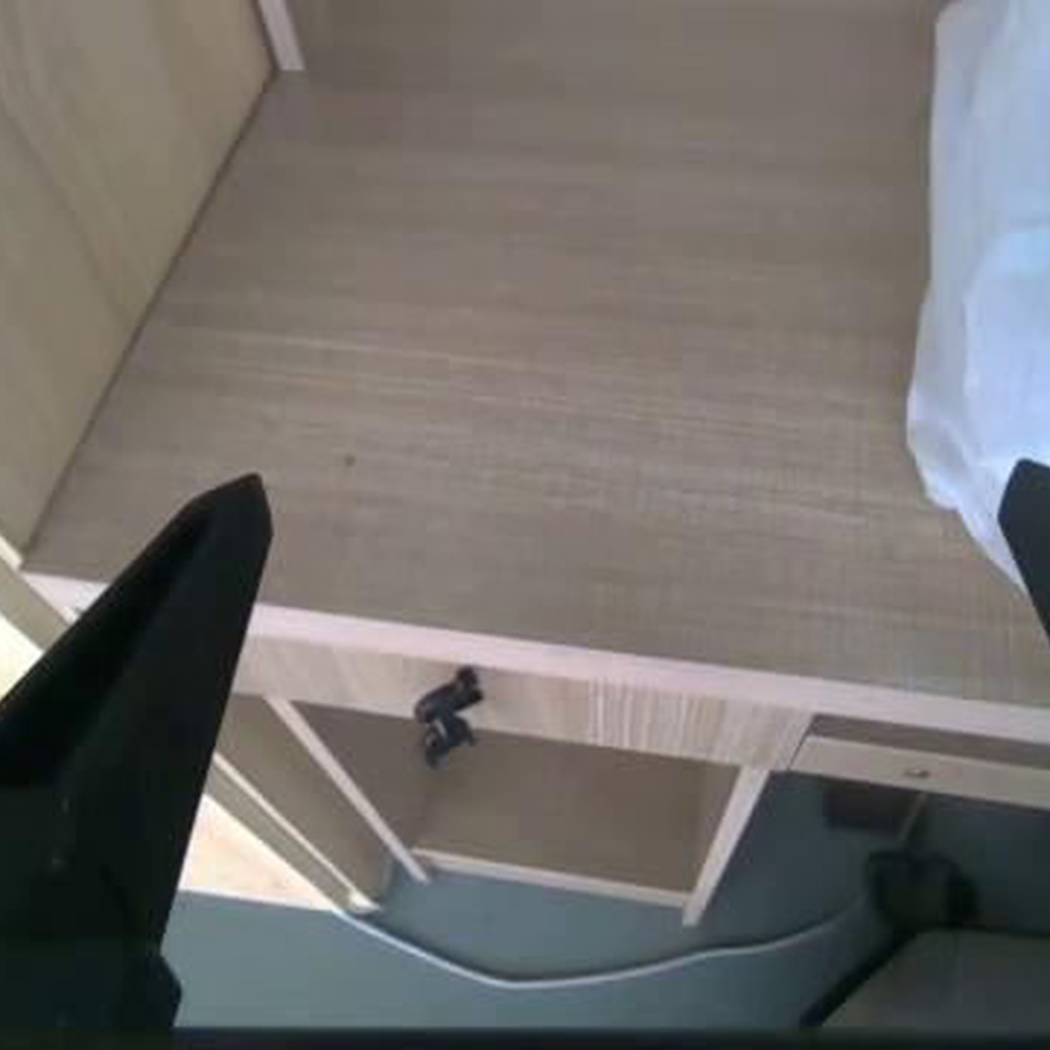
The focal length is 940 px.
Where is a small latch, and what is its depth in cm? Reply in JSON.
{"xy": [436, 713], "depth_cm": 39.6}
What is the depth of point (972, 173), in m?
0.354
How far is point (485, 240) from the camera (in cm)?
45.9
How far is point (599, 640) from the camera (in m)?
0.348
